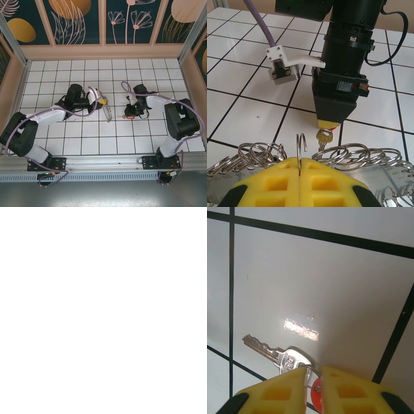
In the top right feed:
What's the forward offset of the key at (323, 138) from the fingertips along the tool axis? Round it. Only counting the approach direction, the key at (323, 138) is forward of the fingertip plane by 15 cm.
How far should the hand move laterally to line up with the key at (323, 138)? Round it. In the left-right direction, the key at (323, 138) is displaced from the claw by 4 cm to the right.
